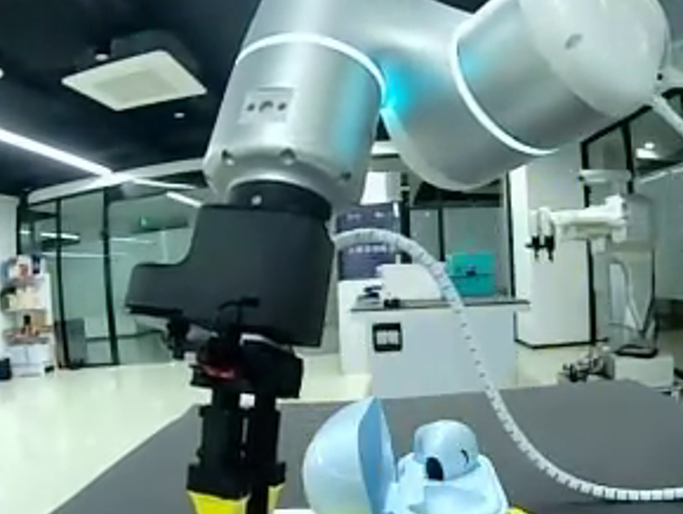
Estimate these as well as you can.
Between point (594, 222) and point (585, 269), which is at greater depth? I'd go with point (585, 269).
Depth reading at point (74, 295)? I'd estimate 5.36m.
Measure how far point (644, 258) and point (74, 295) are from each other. Around 5.79m.
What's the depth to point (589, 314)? Close to 4.08m.
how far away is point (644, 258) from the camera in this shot About 2.73m.
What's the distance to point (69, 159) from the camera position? The depth is 4.96m.
